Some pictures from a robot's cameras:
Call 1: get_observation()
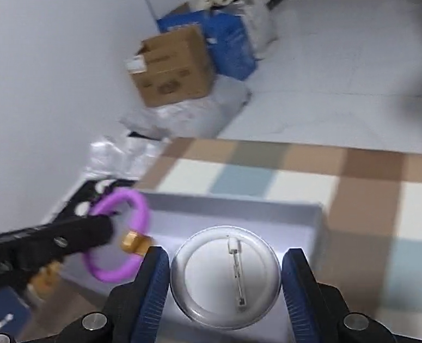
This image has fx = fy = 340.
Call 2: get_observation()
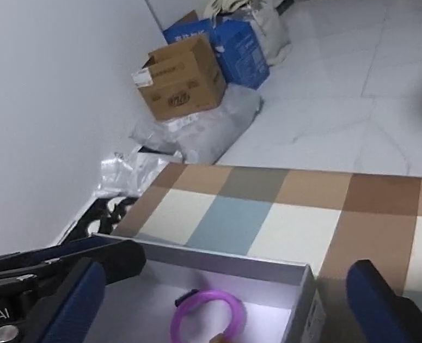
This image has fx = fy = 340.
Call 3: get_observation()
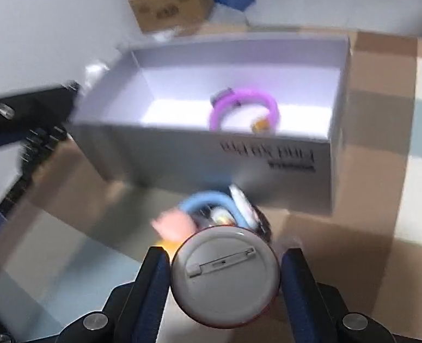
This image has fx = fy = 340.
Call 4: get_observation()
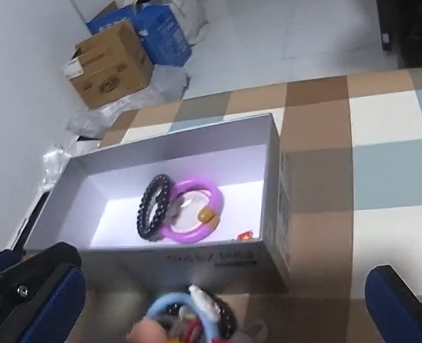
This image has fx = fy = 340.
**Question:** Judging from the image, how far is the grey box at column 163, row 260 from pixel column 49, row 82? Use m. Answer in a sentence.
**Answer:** The direct distance between the grey box at column 163, row 260 and pixel column 49, row 82 works out to 1.164 metres.

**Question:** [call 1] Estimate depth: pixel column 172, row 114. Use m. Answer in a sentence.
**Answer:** The camera's distance to pixel column 172, row 114 comes out to 1.159 metres.

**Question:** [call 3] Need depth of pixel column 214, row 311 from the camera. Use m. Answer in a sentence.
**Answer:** The z-distance from the camera to pixel column 214, row 311 is 0.109 metres.

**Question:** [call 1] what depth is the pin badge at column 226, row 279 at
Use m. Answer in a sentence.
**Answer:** The z-distance from the camera to the pin badge at column 226, row 279 is 0.112 metres.

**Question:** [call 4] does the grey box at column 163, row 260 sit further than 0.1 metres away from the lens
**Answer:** Yes.

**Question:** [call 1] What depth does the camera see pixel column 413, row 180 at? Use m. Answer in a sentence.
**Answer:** The range from the camera to pixel column 413, row 180 is 0.261 metres.

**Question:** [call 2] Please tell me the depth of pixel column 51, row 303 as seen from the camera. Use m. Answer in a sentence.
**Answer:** The image puts pixel column 51, row 303 at a depth of 0.082 metres.

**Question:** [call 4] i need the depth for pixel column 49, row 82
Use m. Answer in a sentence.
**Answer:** The scene depth at pixel column 49, row 82 is 1.118 metres.

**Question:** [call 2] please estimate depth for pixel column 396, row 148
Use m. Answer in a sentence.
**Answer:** Pixel column 396, row 148 lies at roughly 0.833 metres from the camera.

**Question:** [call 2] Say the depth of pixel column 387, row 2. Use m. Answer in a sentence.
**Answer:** Pixel column 387, row 2 has a depth from the camera of 1.664 metres.

